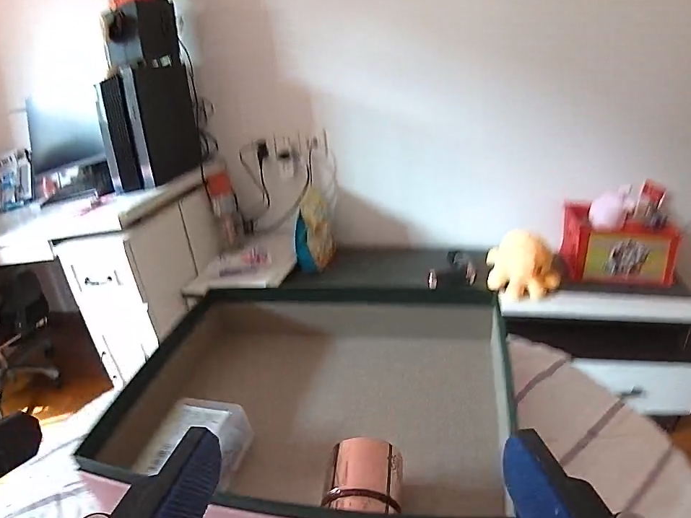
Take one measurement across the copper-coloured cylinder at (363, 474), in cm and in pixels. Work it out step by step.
Physical span: about 4.2 cm
Edge pixels: (327, 471), (402, 478)
Span in pixels = sqrt((402 - 327)^2 + (478 - 471)^2) = 75 px
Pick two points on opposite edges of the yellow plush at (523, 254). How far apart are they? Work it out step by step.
Physical span: about 17.1 cm
Edge pixels: (523, 230), (523, 299)
Span in pixels = 299 - 230 = 69 px
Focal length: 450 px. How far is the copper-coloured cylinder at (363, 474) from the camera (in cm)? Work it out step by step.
Distance from the camera = focal length * physical span / span in pixels = 450 * 4.2 / 75 = 25.2 cm
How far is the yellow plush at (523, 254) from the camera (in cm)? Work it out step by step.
Distance from the camera = focal length * physical span / span in pixels = 450 * 17.1 / 69 = 111.5 cm
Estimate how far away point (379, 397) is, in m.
0.341
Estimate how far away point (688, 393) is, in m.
0.980
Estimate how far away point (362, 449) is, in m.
0.247
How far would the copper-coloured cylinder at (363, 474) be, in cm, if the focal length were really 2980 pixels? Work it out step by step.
Distance from the camera = focal length * physical span / span in pixels = 2980 * 4.2 / 75 = 166.9 cm
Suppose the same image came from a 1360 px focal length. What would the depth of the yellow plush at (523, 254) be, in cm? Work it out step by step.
Distance from the camera = focal length * physical span / span in pixels = 1360 * 17.1 / 69 = 337.0 cm
